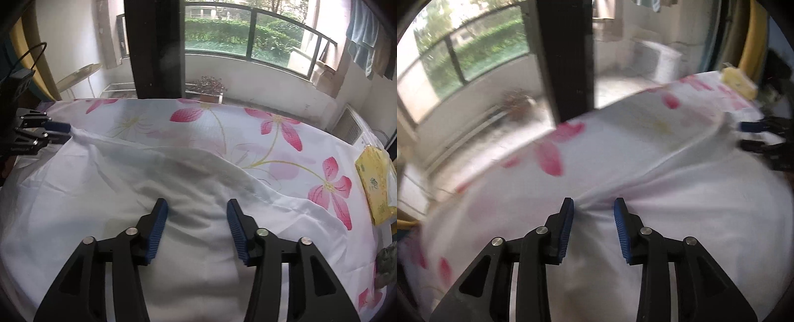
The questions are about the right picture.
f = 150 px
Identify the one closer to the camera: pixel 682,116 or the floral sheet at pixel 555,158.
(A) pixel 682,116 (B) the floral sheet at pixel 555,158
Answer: (B) the floral sheet at pixel 555,158
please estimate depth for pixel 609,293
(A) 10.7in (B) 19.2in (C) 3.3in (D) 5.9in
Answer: (C) 3.3in
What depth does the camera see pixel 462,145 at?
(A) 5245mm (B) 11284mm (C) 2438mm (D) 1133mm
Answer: (D) 1133mm
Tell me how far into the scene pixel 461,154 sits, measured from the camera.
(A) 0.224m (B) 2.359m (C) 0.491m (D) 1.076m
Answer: (D) 1.076m
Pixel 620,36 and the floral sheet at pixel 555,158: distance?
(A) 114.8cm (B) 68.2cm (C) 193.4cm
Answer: (C) 193.4cm
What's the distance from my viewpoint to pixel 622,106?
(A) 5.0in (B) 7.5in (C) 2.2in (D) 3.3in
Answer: (B) 7.5in
